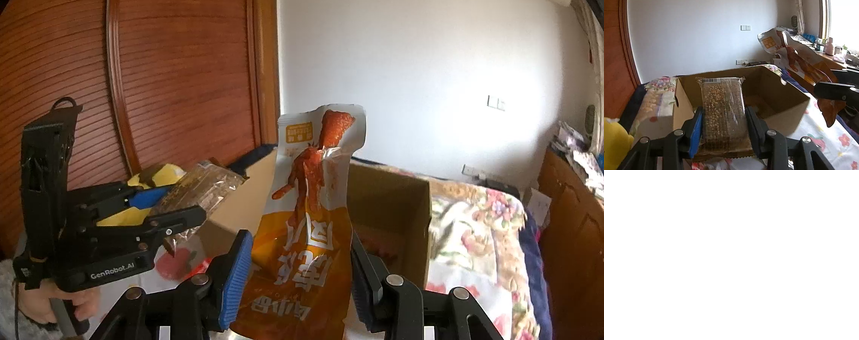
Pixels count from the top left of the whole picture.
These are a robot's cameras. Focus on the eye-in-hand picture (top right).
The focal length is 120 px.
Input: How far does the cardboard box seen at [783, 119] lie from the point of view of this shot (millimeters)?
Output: 217 millimeters.
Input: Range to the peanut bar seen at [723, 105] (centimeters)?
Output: 10.9 centimeters.
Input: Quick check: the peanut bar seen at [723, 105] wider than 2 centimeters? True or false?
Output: True.
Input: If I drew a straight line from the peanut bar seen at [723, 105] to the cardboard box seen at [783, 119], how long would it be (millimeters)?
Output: 172 millimeters.
